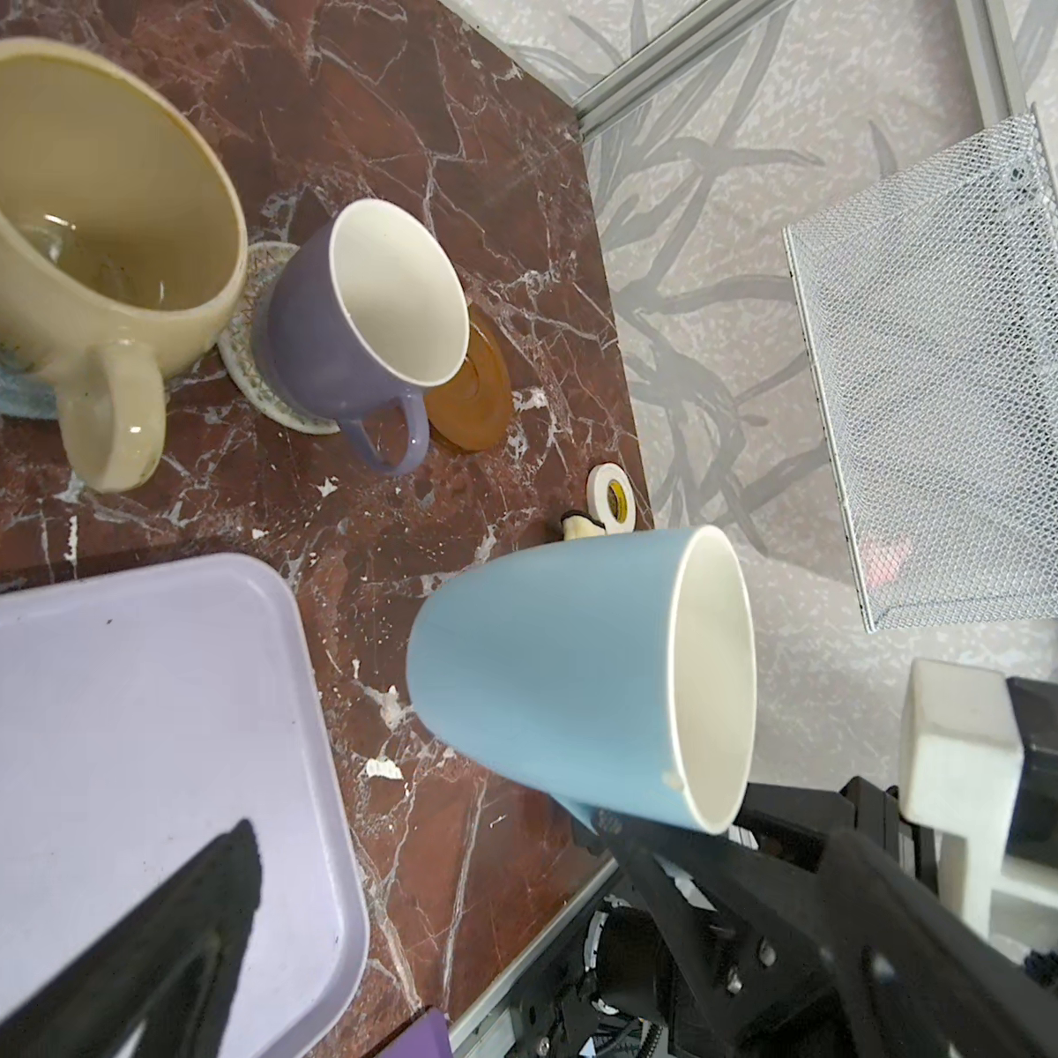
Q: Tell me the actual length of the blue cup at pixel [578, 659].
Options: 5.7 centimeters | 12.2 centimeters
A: 12.2 centimeters
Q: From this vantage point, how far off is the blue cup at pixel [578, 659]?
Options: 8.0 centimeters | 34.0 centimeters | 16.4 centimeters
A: 16.4 centimeters
